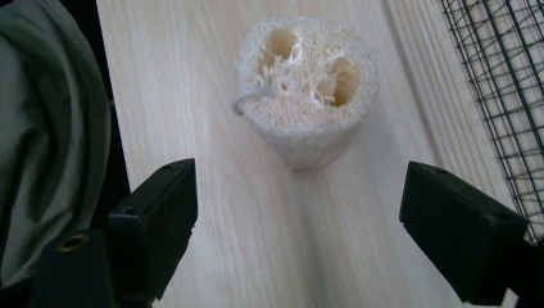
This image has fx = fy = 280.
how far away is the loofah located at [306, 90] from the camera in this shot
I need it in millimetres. It's about 110 mm away.
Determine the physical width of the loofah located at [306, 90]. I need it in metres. 0.059 m wide.
